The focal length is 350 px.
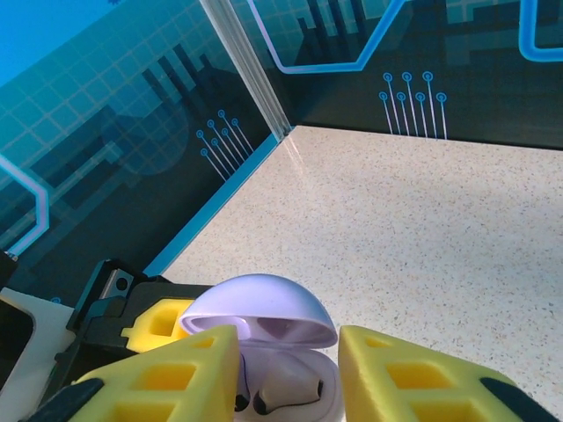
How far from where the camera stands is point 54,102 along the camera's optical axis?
1.907ft

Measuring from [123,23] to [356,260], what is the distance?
591 millimetres

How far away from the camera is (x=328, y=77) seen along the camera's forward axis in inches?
27.77

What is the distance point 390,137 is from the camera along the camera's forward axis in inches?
27.45

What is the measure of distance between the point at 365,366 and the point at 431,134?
66.1 centimetres

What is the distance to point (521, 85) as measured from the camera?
48.5 cm

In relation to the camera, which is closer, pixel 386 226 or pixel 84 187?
pixel 386 226

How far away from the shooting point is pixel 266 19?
0.69m

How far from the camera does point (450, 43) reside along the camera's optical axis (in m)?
0.50

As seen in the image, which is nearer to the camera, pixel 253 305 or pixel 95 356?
pixel 253 305

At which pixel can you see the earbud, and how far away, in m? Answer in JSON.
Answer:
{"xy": [295, 387], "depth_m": 0.103}

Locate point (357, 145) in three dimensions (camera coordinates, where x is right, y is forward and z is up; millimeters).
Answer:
(157, 724, 145)

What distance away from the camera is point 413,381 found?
72 millimetres

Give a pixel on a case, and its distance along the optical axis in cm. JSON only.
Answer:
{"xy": [264, 302], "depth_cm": 9.5}

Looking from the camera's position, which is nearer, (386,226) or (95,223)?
(386,226)

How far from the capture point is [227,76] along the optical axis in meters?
0.80

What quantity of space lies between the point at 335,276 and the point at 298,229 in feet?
0.43

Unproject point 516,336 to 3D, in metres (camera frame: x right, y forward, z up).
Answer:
(0.261, 0.380, -0.136)

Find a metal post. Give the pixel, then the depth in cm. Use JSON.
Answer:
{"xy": [251, 75], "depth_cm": 81.6}

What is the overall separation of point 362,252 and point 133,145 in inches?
19.36
